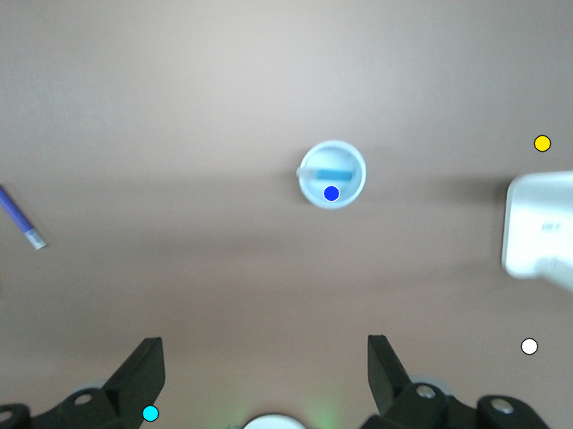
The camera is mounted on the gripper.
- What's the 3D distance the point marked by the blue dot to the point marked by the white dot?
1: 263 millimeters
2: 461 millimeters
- 2
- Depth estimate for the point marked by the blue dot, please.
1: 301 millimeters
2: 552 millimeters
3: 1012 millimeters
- 2
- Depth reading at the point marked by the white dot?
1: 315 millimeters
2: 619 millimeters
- 2
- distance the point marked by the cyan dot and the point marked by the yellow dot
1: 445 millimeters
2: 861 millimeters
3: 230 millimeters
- 2
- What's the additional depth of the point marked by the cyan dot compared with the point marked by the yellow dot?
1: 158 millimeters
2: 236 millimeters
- 1
